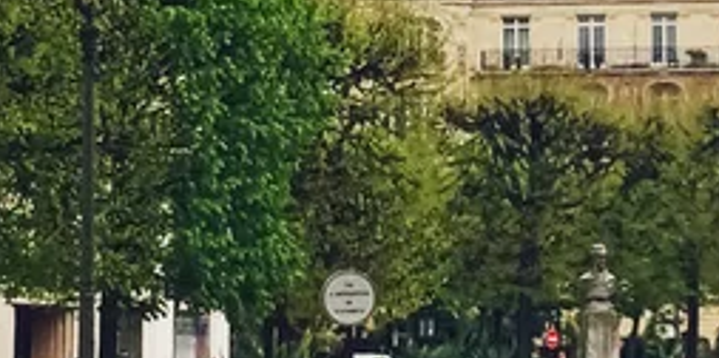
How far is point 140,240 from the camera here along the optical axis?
39635 mm

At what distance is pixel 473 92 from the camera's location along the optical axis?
67593 millimetres

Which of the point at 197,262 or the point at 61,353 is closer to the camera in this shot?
the point at 197,262

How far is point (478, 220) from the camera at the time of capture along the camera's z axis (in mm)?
59641

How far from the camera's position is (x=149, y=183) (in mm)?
39754

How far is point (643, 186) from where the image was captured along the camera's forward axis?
6392cm

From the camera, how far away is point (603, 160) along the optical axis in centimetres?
6293

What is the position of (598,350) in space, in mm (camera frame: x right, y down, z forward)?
(4582, 3307, 50230)

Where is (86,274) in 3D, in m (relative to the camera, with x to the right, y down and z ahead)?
(-2.21, 0.77, 21.49)

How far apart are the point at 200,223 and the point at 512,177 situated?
19900 millimetres

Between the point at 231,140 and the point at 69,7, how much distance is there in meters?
6.49

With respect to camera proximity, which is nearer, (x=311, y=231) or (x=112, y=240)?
(x=112, y=240)

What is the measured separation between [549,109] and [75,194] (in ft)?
79.2

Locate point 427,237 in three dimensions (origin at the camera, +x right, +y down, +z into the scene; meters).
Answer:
(1.38, 1.18, 53.22)

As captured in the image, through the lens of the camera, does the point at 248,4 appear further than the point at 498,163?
No

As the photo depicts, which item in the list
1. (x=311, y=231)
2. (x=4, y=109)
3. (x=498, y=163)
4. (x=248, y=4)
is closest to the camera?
(x=4, y=109)

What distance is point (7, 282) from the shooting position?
40468mm

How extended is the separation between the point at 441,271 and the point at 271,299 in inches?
351

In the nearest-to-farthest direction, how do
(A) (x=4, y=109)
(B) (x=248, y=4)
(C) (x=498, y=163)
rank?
(A) (x=4, y=109)
(B) (x=248, y=4)
(C) (x=498, y=163)

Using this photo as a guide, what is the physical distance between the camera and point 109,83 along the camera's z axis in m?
39.3

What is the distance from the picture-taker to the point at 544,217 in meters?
60.3

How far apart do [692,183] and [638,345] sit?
535 inches

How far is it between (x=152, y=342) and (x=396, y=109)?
11.6 metres
